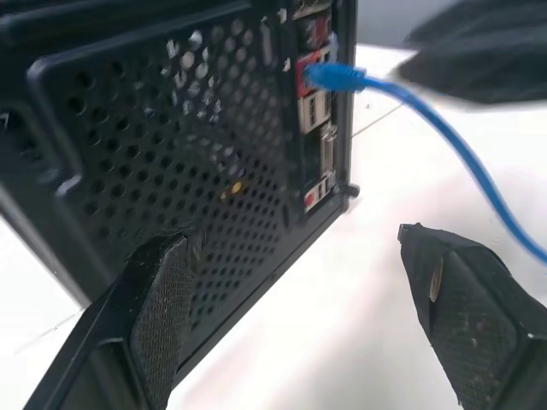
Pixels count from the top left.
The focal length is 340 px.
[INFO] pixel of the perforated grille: <171, 161>
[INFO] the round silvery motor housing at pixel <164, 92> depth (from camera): Can't see any round silvery motor housing
